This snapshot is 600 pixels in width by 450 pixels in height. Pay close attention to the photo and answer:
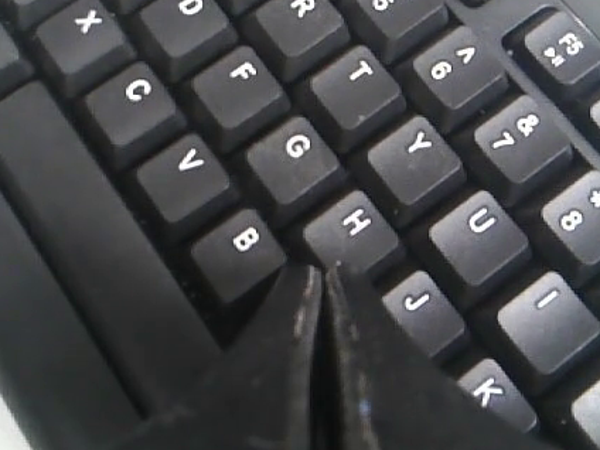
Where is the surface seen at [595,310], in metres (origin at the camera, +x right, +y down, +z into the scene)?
(0.053, 0.015, 0.128)

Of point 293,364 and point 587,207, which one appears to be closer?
point 293,364

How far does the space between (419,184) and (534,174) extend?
2.2cm

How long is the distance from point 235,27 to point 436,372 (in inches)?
3.46

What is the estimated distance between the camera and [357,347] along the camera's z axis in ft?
0.288

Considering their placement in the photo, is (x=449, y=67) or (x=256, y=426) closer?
(x=256, y=426)

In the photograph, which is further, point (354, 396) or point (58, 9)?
point (58, 9)

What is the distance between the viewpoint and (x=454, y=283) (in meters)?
0.128

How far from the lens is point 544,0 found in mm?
140

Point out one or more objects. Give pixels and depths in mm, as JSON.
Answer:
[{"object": "keys", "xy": [286, 58], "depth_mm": 137}]

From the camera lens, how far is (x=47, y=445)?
0.435ft

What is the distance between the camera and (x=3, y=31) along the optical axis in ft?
0.463

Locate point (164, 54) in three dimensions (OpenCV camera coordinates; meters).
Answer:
(-0.027, -0.034, 0.139)

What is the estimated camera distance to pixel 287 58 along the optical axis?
137mm

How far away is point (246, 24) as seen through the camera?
0.140m

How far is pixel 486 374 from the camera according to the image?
0.125m

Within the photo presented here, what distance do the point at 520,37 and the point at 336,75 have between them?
0.038m
